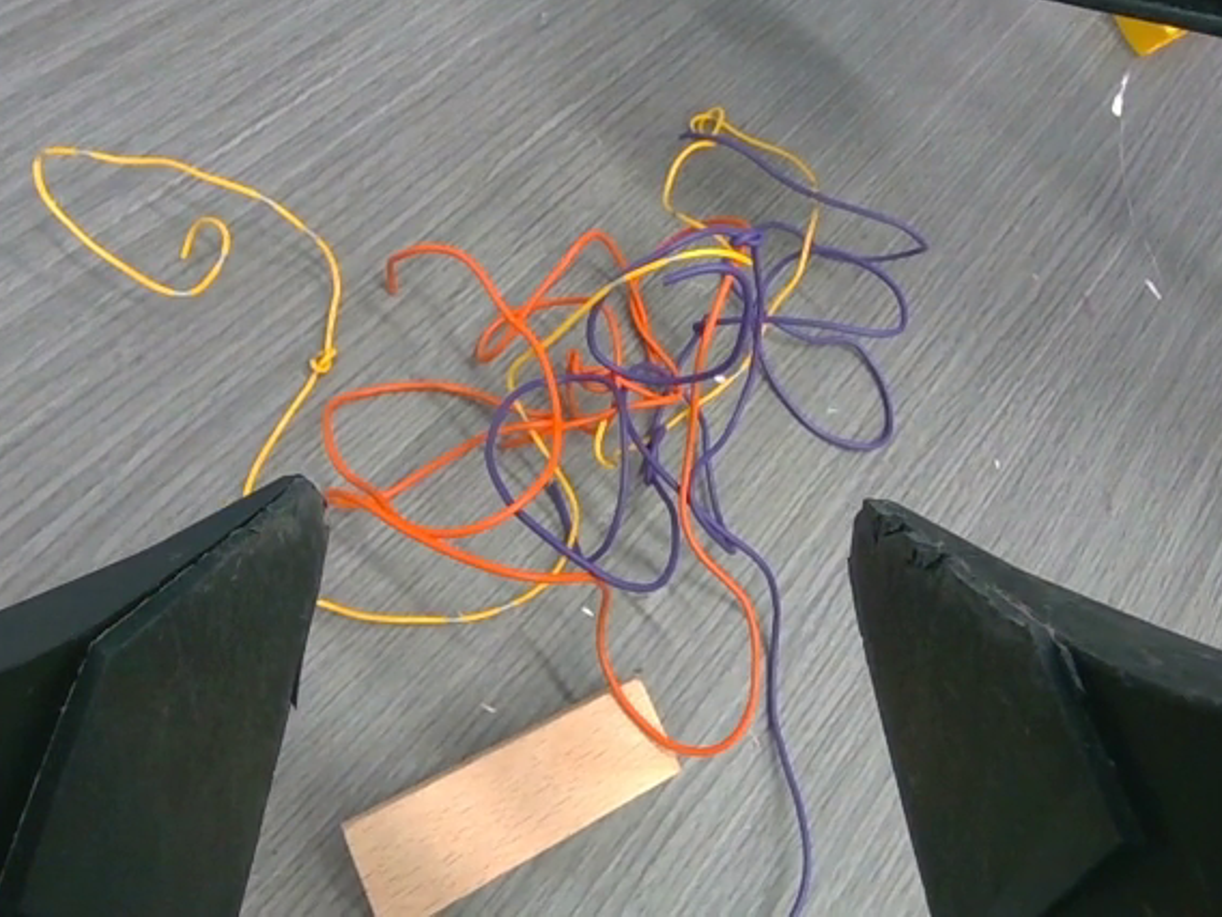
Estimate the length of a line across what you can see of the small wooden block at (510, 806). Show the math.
Actual size ≈ 2.5 cm
Endpoints: (484, 754), (536, 856)
Size in the image = √((536 - 484)² + (856 - 754)²) = 114 px
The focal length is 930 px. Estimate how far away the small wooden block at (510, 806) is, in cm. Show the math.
Distance = focal length × actual size / size in the image = 930 × 2.5 / 114 = 20.4 cm
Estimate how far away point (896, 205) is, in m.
0.321
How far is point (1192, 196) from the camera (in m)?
0.369
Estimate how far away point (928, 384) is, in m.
0.299
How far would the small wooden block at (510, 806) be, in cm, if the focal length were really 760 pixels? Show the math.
Distance = focal length × actual size / size in the image = 760 × 2.5 / 114 = 16.7 cm
